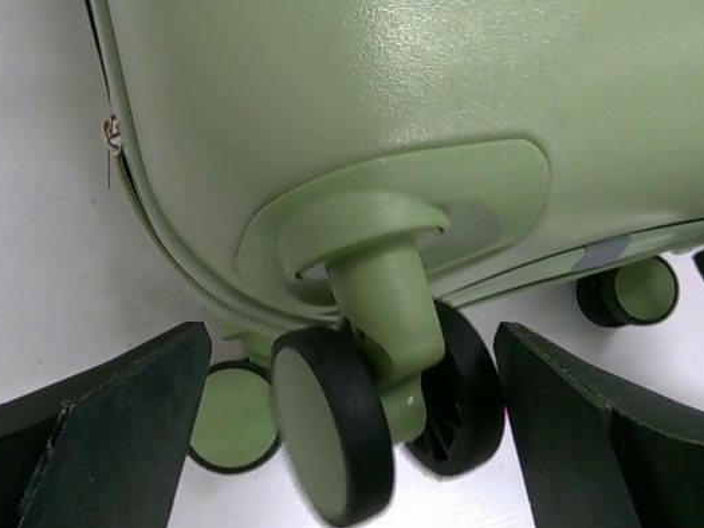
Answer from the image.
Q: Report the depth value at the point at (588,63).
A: That's 128 millimeters.
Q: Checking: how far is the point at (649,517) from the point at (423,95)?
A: Approximately 88 millimeters.
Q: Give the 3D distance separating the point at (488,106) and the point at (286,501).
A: That's roughly 251 millimeters.
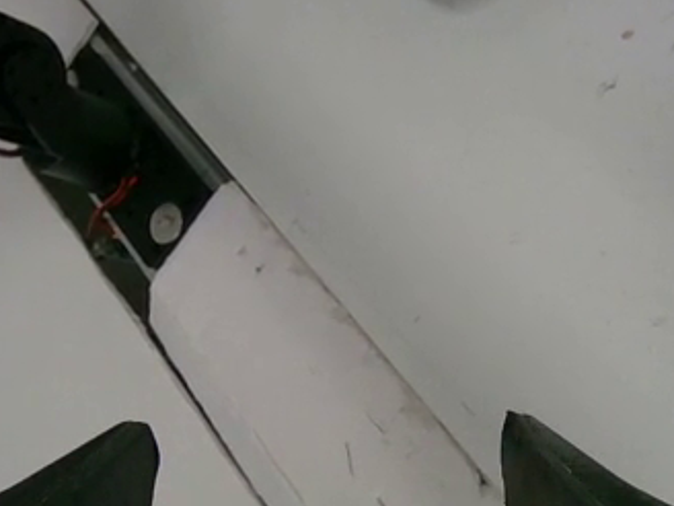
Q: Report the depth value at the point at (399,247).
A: That's 461 millimeters.
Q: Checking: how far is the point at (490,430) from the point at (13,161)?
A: Approximately 477 millimeters.
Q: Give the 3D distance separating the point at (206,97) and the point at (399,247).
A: That's roughly 196 millimeters.
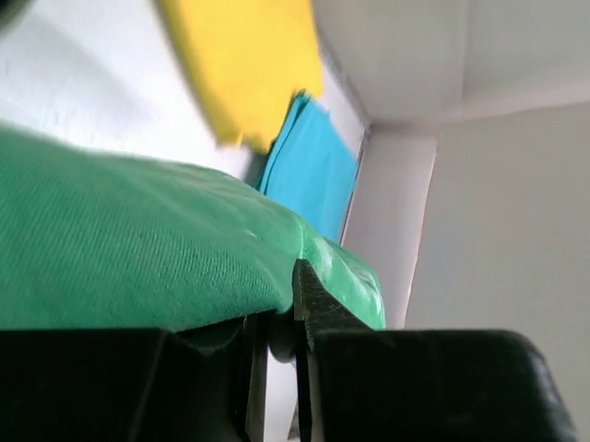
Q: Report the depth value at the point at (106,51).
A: That's 361 millimeters.
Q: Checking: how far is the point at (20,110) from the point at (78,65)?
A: Approximately 70 millimeters.
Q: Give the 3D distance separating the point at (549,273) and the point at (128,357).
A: That's roughly 781 millimeters.
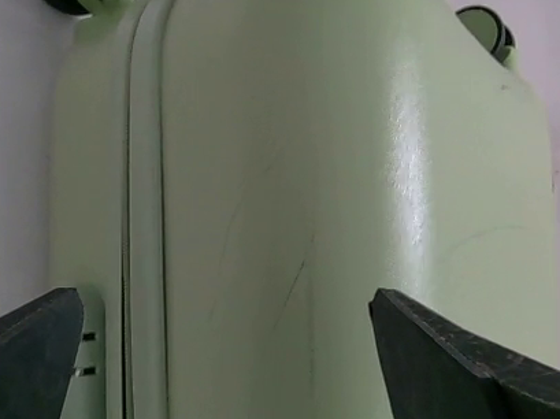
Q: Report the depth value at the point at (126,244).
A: That's 238 millimeters.
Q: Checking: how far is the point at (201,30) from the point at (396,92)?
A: Approximately 83 millimeters.
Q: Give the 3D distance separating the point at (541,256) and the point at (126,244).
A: That's roughly 288 millimeters.
